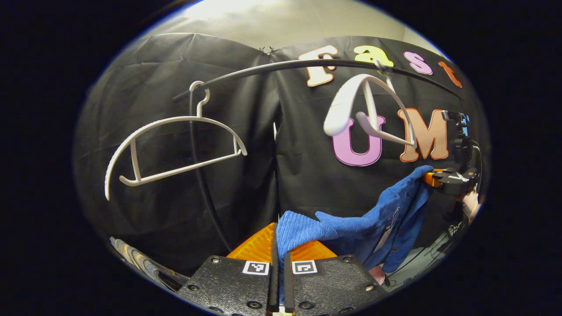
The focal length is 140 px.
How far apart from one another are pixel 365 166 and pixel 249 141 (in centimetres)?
62.5

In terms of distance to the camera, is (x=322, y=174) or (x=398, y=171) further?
(x=322, y=174)

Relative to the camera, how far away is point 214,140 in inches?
20.16

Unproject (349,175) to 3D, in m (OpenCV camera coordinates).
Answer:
(0.379, 0.094, 0.704)

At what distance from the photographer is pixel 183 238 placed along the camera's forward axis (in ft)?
1.237

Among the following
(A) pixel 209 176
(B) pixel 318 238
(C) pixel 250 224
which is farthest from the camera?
(C) pixel 250 224

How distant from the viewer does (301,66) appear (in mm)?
178

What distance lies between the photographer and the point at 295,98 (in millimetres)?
819

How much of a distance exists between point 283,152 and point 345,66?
2.507 feet

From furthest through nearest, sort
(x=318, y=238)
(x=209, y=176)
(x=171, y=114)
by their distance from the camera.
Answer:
(x=209, y=176) > (x=171, y=114) > (x=318, y=238)

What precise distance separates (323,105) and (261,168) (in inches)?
21.45

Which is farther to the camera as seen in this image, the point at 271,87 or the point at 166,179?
the point at 271,87

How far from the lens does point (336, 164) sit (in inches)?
29.27

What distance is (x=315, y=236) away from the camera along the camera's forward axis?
0.100 meters

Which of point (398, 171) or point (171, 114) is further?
point (398, 171)

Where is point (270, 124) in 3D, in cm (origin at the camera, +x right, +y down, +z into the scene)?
(-6.2, -24.7, 82.1)

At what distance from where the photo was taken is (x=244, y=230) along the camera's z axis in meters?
0.665

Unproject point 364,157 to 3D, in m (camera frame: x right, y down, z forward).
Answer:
(0.441, -0.018, 0.642)

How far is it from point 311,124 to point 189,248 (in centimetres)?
96.9

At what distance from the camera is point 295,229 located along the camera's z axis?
0.109m

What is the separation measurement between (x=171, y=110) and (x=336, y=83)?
802mm

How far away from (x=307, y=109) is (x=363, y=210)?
760mm

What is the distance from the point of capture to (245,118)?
659 millimetres
